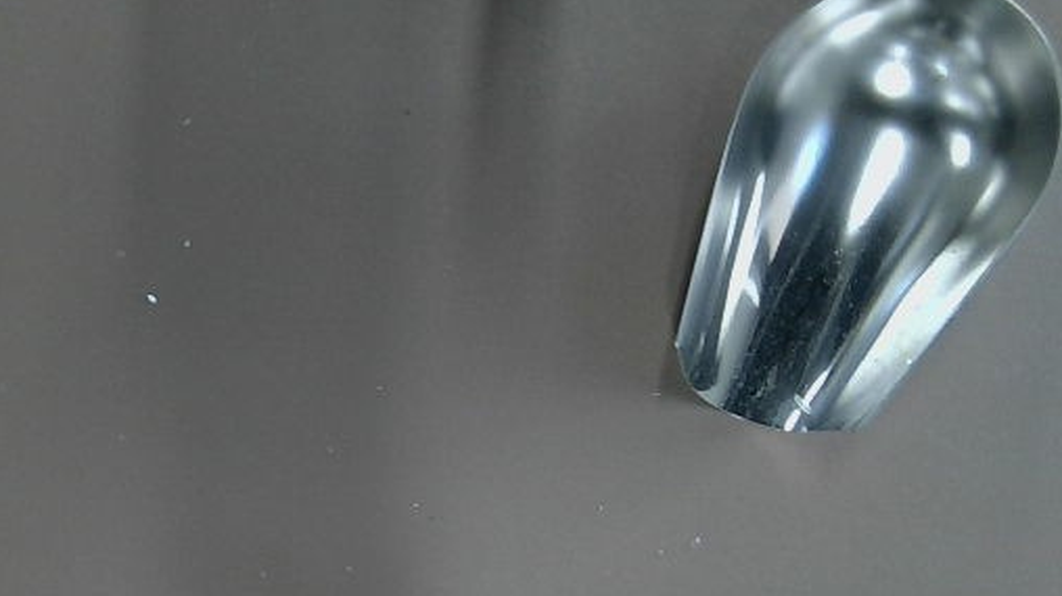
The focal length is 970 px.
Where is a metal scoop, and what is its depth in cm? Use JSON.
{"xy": [866, 205], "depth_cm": 31.7}
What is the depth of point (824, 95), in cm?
31.2
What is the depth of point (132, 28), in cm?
34.1
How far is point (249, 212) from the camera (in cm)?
34.4
